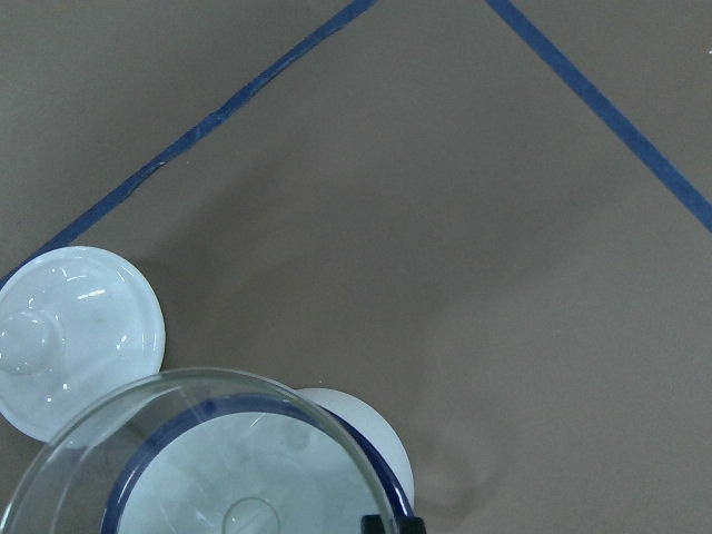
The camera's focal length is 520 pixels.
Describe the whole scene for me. The camera looks down at a plain grey-brown surface, mostly empty, with two strips of blue tape running diagonally near the top. The objects are grouped at the lower left: a glossy white round piece with a knob, and a clear, round-rimmed item overlapping white pieces, one of them edged in dark blue. Small dark tips poke in at the bottom edge, probably part of the gripper.
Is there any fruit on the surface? No, there's no fruit in view.
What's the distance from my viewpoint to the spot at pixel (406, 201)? 27.8 cm or so.
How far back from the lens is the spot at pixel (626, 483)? It's 24.4 cm away.
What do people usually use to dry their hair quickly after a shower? A hair dryer
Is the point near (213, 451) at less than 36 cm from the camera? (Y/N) Y
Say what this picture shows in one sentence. A close view down onto a grey-brown surface with blue tape lines, a white lid-like dish with a round knob, and a clear round rim over a white piece with a blue edge.
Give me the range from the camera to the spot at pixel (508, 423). Roughly 25.5 cm from the viewpoint.
